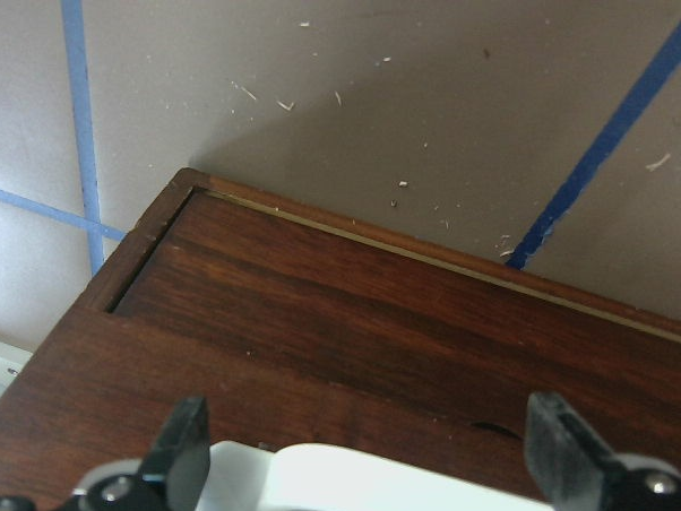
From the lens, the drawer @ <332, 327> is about 23.3 cm away.
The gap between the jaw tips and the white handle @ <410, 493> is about 3.9 cm.
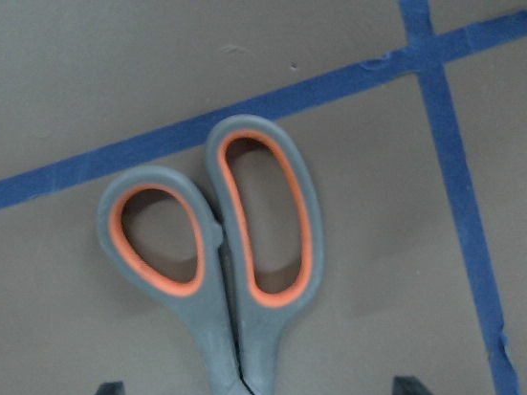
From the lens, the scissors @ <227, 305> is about 16.5 cm away.
